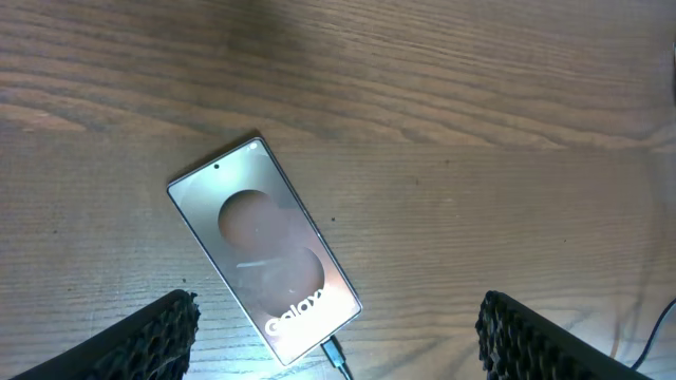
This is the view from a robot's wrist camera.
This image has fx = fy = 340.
**Question:** I need the approach-axis distance from the fingertips to the phone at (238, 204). Round it. Use a full sentence.
**Answer:** Along the gripper's pointing direction, the phone lies ahead of the fingertips by 6in.

**Question:** distance left right from fingers to the phone? Round it. Use a full sentence.
**Answer:** Centering the tool tip on the phone calls for a sideways translation of 3in to the left.

